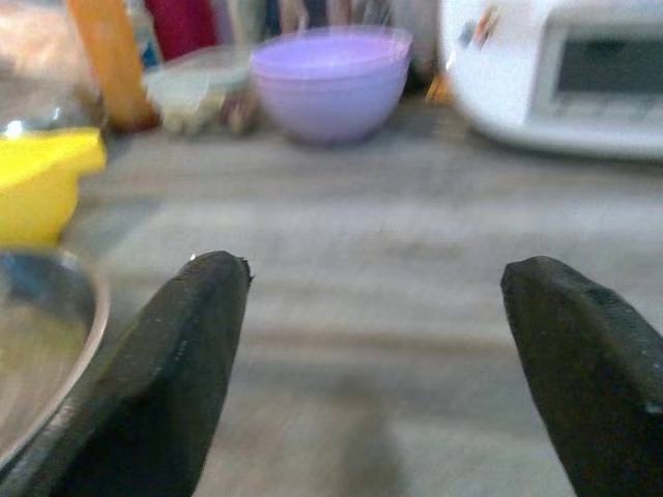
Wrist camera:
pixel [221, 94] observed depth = 38.4 cm.
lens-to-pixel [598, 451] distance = 6.6 cm.
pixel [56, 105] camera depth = 35.6 cm.
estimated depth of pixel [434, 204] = 27.0 cm.
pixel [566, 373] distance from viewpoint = 7.4 cm.
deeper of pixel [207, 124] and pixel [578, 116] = Pixel [207, 124].
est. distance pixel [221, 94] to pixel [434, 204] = 23.2 cm.
